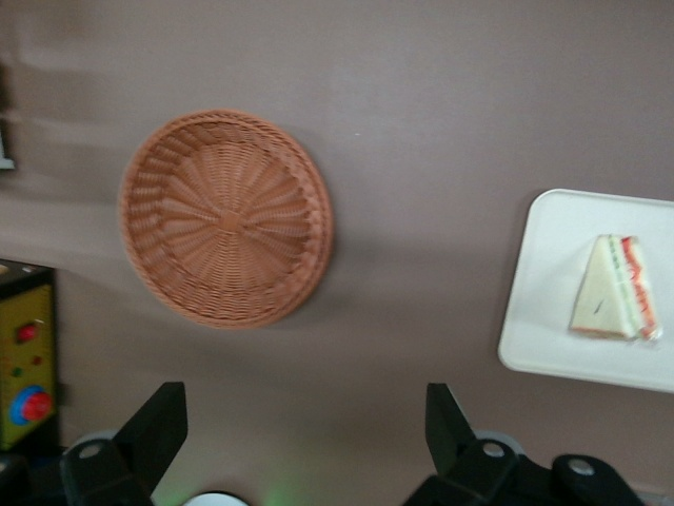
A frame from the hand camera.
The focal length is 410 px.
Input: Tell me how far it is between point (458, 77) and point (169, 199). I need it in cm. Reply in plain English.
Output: The actual distance between point (458, 77) and point (169, 199) is close to 43.0cm.
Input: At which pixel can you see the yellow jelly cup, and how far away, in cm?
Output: I don't see any yellow jelly cup in this image.
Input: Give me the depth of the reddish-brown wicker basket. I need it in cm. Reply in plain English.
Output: From where the picture was taken, the reddish-brown wicker basket is about 58.3cm away.
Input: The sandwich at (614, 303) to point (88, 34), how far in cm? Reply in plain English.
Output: The distance from the sandwich at (614, 303) to point (88, 34) is 77.8cm.
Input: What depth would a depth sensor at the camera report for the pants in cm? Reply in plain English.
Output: I'd need a view that shows the pants, and this one doesn't.
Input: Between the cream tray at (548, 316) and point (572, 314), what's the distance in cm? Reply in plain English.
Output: From the cream tray at (548, 316) to point (572, 314) it is 3.4cm.
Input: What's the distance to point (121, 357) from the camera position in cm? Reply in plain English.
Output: Point (121, 357) sits 66.8cm from the camera.
